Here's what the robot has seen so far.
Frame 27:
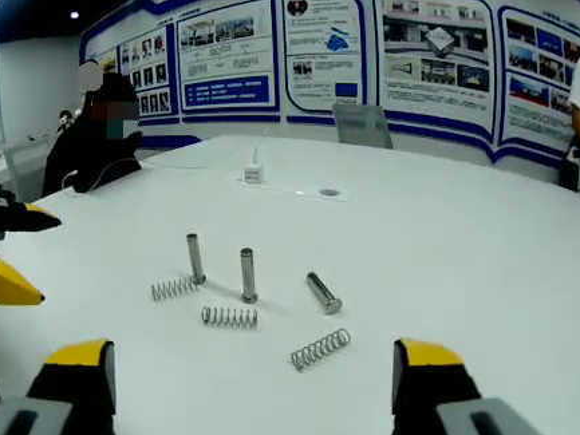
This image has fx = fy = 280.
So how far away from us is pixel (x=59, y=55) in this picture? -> around 2.84m
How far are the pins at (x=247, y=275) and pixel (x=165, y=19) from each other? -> around 3.34m
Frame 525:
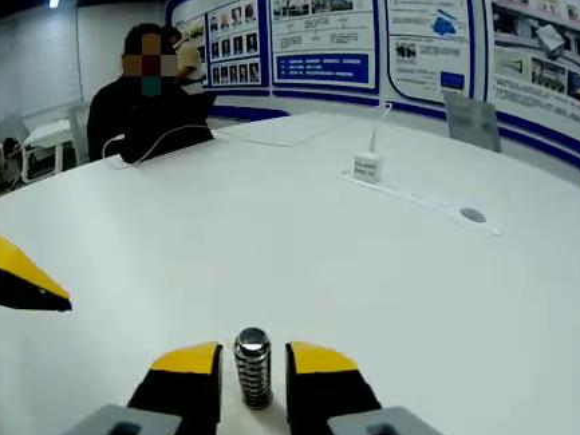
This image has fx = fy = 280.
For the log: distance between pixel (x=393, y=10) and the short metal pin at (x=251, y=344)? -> around 2.33m
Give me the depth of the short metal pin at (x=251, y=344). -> around 0.10m
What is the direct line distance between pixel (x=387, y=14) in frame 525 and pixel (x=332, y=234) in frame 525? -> around 2.18m
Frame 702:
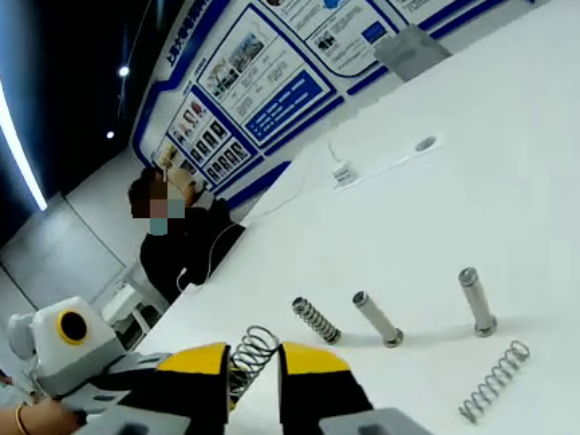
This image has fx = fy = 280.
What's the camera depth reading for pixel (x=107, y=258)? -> around 3.83m
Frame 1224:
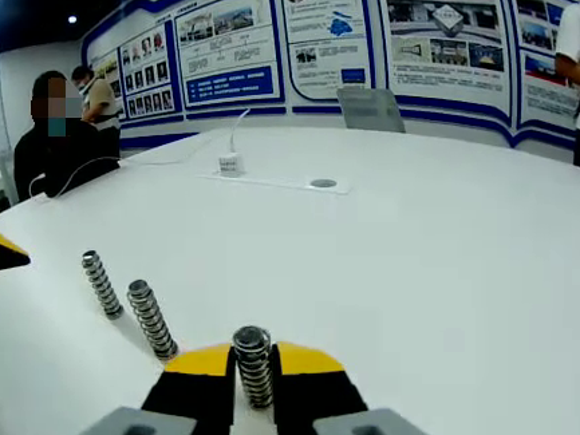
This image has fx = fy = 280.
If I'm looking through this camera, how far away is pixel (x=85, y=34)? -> around 2.90m
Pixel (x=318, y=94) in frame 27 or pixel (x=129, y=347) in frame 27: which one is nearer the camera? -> pixel (x=129, y=347) in frame 27
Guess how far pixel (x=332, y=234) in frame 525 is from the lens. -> around 0.28m
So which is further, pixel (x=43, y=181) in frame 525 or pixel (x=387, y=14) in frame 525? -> pixel (x=387, y=14) in frame 525
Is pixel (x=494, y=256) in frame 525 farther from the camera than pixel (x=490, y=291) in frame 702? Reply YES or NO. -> YES
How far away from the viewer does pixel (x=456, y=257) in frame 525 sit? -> around 0.25m
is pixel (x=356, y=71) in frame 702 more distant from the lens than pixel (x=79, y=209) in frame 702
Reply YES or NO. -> NO
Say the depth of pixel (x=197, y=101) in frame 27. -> around 2.65m
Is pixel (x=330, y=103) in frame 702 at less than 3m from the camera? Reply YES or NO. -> YES
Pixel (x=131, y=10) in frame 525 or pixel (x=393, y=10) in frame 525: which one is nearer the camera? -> pixel (x=393, y=10) in frame 525
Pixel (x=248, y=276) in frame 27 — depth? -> around 0.26m
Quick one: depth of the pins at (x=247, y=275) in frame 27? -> around 0.26m
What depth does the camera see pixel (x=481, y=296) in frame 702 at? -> around 0.13m
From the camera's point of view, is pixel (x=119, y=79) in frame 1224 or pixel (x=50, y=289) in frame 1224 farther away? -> pixel (x=119, y=79) in frame 1224
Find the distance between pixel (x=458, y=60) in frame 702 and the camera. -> around 0.63m
